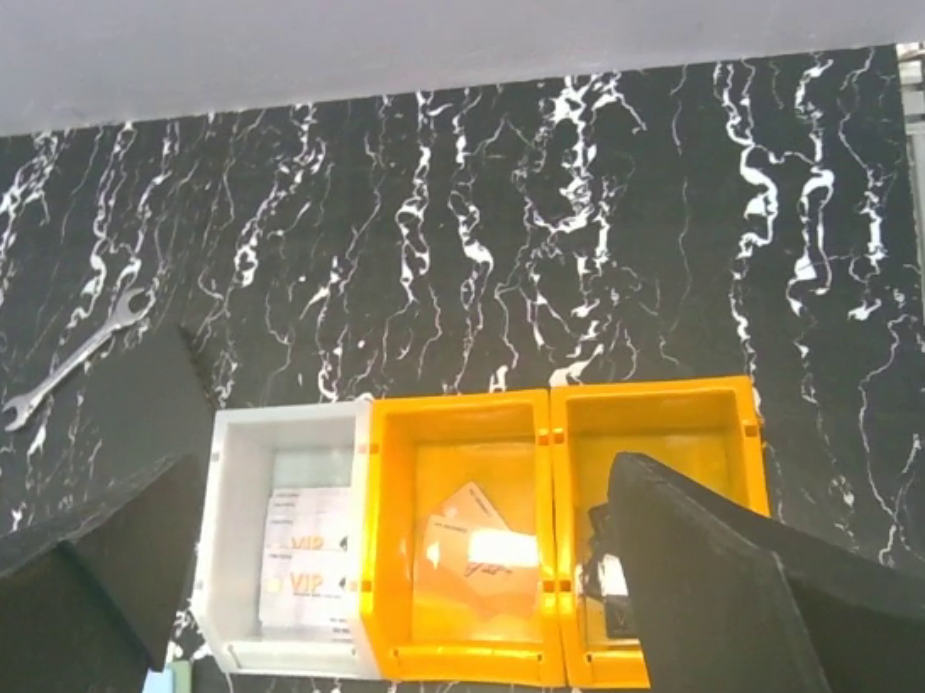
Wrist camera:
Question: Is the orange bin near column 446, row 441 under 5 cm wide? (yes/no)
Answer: No.

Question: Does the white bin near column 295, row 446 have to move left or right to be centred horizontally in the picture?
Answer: right

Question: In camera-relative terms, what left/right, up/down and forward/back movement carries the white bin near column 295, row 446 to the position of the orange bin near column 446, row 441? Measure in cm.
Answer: 12.0 to the right / 0.9 up / 4.7 back

